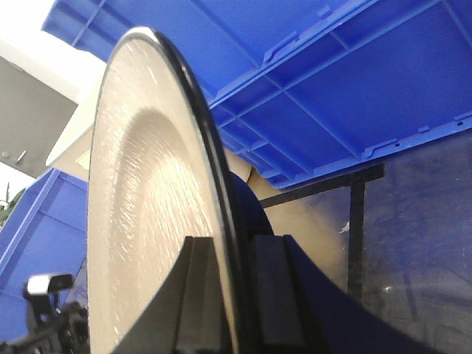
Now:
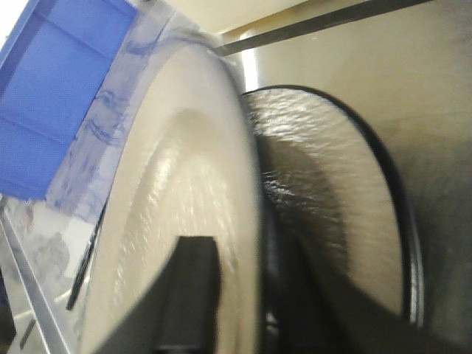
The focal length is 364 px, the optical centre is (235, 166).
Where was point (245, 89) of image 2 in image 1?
hidden
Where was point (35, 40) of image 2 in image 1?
[35, 230]
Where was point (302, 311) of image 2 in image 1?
on the gripper
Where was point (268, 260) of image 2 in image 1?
on the gripper
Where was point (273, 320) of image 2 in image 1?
on the gripper
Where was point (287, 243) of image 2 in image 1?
on the gripper
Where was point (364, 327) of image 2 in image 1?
on the gripper
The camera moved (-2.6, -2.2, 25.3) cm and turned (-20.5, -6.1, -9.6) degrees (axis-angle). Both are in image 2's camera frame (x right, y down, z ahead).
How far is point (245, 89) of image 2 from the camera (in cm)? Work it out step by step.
Same point in image 1: hidden, so can't triangulate
Estimated depth ~ 33.8 cm
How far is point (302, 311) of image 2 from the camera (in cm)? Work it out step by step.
Same point in image 1: it moves with the camera, so can't triangulate
Estimated depth ~ 8.4 cm
